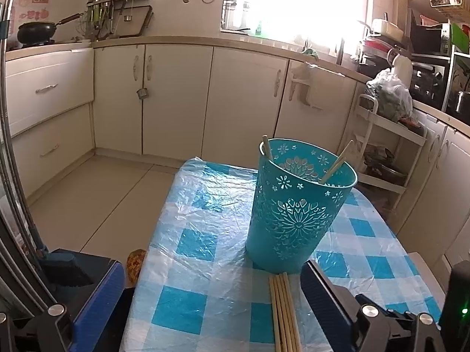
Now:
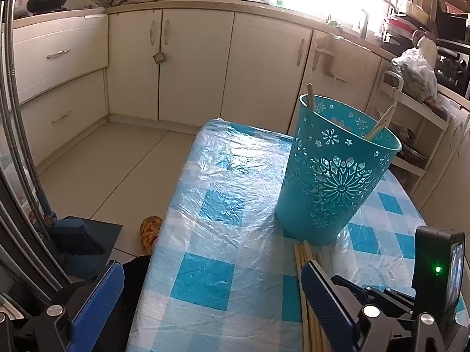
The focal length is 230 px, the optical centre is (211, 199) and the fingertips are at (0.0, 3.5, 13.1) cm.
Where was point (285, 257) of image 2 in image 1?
[254, 287]
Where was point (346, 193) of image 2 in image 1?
[303, 229]
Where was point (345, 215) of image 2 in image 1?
[307, 247]
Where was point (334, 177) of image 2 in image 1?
[290, 216]
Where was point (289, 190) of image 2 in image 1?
[255, 228]
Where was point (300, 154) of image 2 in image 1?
[261, 196]
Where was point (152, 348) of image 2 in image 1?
out of view
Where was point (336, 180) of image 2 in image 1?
[293, 219]
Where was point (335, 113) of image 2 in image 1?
[298, 152]
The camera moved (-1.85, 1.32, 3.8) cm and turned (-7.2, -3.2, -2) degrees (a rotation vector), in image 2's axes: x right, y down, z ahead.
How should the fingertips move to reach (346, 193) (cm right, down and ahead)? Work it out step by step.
Same point in image 1: (303, 229)
Lens distortion: too large to triangulate
Estimated depth ≈ 20.5 cm
Right of the camera ≈ 13.8 cm
Down from the camera ≈ -0.6 cm
From the fingertips = (right, down, depth) - fingertips = (13.8, -0.6, 20.5) - (0.0, 3.5, 13.1) = (13.8, -4.1, 7.4) cm
Between the fingers? no
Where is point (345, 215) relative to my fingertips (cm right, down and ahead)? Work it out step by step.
Same point in image 1: (307, 247)
Lens distortion: too large to triangulate
Estimated depth ≈ 23.2 cm
Right of the camera ≈ 15.6 cm
Down from the camera ≈ 1.9 cm
From the fingertips = (right, down, depth) - fingertips = (15.6, 1.9, 23.2) - (0.0, 3.5, 13.1) = (15.6, -1.6, 10.1) cm
Between the fingers? no
